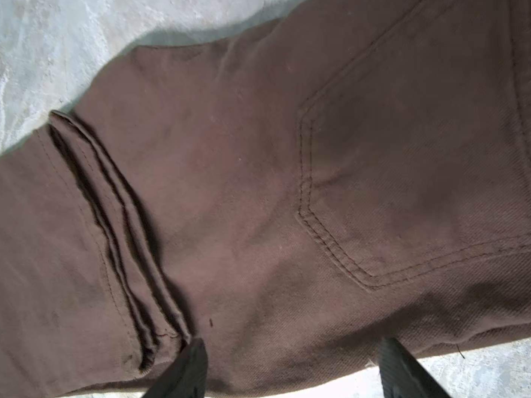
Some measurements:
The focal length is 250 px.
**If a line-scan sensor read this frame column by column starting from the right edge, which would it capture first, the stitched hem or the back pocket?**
the back pocket

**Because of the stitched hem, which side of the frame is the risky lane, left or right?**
left

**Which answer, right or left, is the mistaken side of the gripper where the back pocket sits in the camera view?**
left

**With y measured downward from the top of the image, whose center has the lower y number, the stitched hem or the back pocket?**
the back pocket

